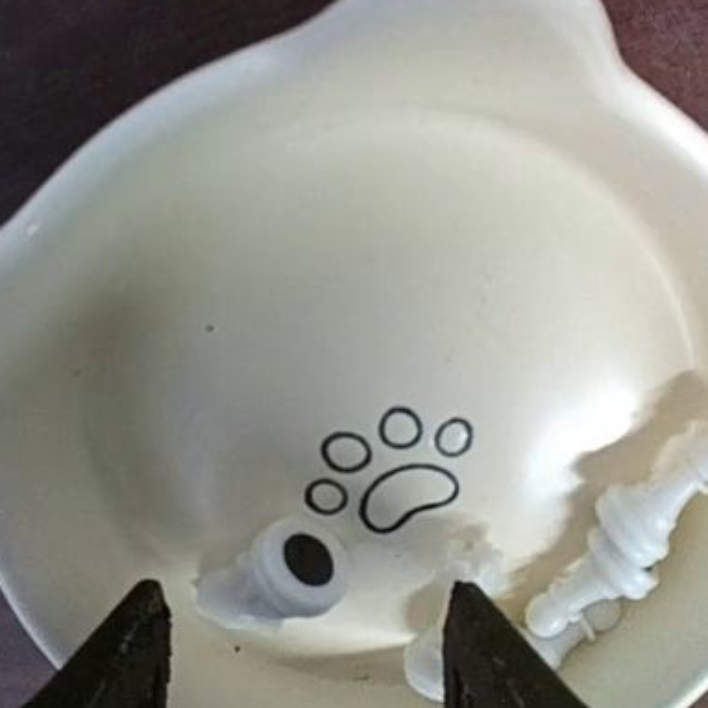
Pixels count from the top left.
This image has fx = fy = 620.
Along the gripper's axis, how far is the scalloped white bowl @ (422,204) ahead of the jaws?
approx. 24 millimeters
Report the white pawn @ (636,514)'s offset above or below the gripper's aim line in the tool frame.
up 20 millimeters
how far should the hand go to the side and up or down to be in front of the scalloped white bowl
right 16 millimeters and up 61 millimeters
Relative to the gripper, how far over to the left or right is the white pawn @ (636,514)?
right 52 millimeters
